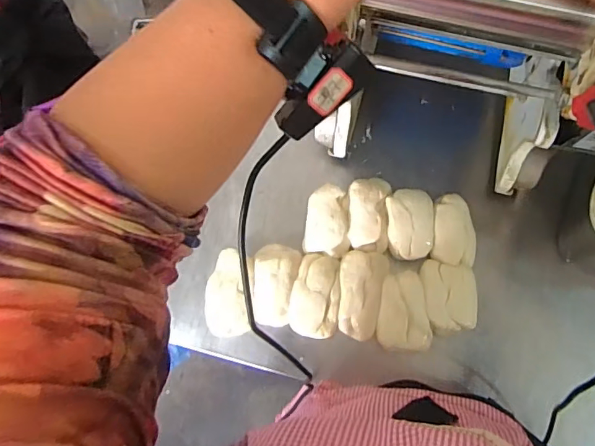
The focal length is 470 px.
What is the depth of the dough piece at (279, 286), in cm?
56.4
